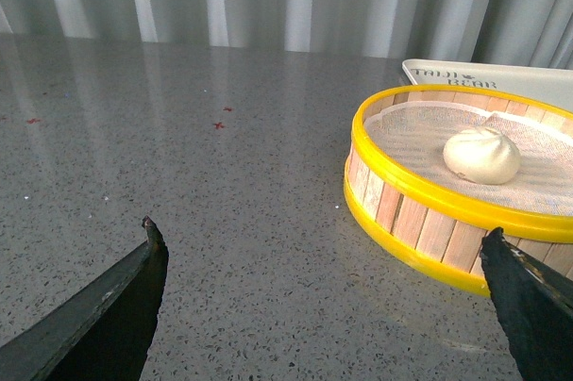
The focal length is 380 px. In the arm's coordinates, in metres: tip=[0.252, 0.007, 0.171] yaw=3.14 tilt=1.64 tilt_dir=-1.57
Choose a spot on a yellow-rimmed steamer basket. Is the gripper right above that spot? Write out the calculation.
Yellow-rimmed steamer basket: pixel (429, 224)
Spot straight below the gripper: below the picture
Offset right in the picture ≈ 0.084 m
Offset up in the picture ≈ 0.115 m
Picture right, in the arm's axes = (cos(yaw), sin(yaw)) = (cos(3.14), sin(3.14)) = (-1.000, 0.002)
Picture up, in the arm's axes = (-sin(yaw), cos(yaw)) = (-0.002, -1.000)
Move = offset right · picture right + offset up · picture up = 0.084 · (-1.000, 0.002) + 0.115 · (-0.002, -1.000) = (-0.084, -0.115) m
Goal = tip + move = (0.252, 0.007) + (-0.084, -0.115) = (0.168, -0.108) m
Length of the move = √((-0.084)² + (-0.115)²) = 0.142 m
Lined up (within 0.02 m)? 0.142 ≥ 0.02, so no
